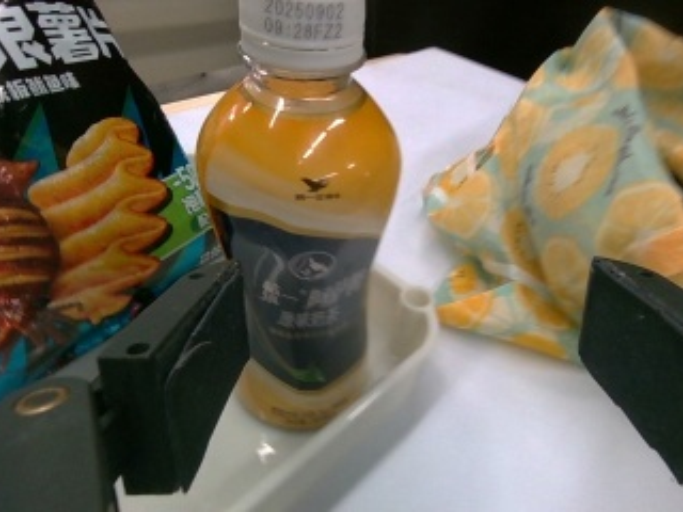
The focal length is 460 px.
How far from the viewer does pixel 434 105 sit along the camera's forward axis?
48.8cm

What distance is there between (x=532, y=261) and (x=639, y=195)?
7.6cm

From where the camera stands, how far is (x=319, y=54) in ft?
0.367

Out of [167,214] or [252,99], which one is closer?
[252,99]

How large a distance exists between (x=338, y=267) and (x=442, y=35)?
4.294 feet

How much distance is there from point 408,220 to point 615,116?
0.149 metres

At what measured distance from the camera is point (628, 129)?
0.665ft

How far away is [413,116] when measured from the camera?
1.518 ft

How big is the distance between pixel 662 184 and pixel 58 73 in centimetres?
24.4

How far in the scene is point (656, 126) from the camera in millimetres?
308

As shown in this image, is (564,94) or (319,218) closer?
(319,218)

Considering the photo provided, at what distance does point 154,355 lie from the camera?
6.4 centimetres

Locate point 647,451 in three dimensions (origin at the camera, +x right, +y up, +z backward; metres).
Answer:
(0.142, -0.090, -0.204)

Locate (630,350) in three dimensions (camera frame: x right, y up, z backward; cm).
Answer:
(5.2, -1.7, -8.0)

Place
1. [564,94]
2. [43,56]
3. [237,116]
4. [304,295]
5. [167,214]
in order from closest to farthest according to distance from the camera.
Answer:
1. [237,116]
2. [304,295]
3. [43,56]
4. [167,214]
5. [564,94]

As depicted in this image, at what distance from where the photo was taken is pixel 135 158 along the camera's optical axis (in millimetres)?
208

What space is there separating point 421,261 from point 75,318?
190 millimetres

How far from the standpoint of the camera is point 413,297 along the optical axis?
22.0 centimetres

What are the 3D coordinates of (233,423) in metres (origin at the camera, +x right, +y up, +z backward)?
(-0.046, -0.072, -0.203)

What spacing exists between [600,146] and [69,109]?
230mm

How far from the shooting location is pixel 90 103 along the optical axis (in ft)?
0.640

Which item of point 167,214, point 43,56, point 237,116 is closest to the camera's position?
point 237,116

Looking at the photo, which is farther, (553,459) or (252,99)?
(553,459)
